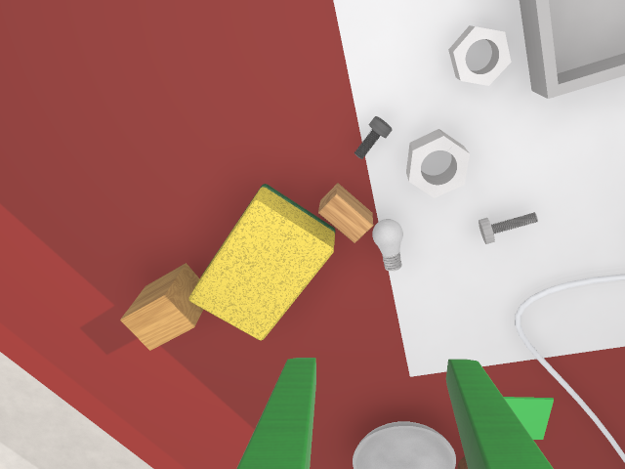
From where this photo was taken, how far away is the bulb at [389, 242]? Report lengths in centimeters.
The depth is 33.9 centimeters.
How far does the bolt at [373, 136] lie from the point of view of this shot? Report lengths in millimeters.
Approximately 318 millimeters.
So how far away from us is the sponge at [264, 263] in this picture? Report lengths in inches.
It's roughly 13.4 inches from the lens.
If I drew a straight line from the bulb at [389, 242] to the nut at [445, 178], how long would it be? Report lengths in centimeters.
6.1 centimeters or so.
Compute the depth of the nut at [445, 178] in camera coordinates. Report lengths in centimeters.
Approximately 32.5 centimeters.
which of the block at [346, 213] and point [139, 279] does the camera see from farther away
Point [139, 279] is the more distant one.
